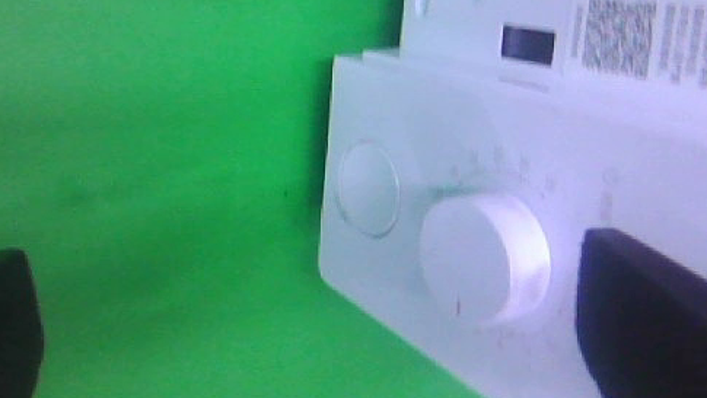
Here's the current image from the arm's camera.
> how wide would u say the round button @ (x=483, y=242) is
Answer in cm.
3.8 cm
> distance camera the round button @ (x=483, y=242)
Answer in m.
0.204 m
